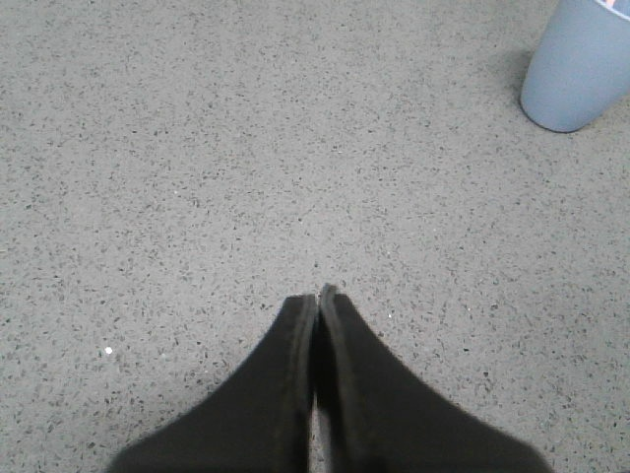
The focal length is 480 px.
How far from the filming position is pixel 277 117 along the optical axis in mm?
350

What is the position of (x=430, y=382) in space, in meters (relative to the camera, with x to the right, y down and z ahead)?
(0.062, 0.090, 0.261)

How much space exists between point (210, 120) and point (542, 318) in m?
0.251

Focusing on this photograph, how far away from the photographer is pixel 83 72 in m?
0.352

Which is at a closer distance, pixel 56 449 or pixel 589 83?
pixel 56 449

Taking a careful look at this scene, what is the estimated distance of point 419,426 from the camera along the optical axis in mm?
65

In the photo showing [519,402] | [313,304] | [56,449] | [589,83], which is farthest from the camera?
[589,83]

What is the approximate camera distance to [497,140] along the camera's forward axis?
0.363 m

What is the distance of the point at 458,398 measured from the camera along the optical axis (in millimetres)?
258

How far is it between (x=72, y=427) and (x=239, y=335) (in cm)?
8.8

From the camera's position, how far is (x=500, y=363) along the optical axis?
271mm

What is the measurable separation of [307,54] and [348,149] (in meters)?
0.100

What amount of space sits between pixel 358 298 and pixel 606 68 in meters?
0.216

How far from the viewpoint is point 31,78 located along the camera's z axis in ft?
1.124

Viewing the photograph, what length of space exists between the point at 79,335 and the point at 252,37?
25.9 cm

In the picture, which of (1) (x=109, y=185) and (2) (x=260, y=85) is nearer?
(1) (x=109, y=185)

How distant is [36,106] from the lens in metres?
0.330

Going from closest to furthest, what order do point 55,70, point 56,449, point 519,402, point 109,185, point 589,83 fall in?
point 56,449 → point 519,402 → point 109,185 → point 589,83 → point 55,70

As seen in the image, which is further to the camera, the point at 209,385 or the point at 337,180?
the point at 337,180

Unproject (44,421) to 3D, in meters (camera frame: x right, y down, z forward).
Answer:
(-0.129, 0.098, 0.231)

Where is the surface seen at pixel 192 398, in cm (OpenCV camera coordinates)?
(-6.2, 9.2, 24.3)

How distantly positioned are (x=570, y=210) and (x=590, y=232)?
0.062 feet

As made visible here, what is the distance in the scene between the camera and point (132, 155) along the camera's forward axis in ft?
1.042
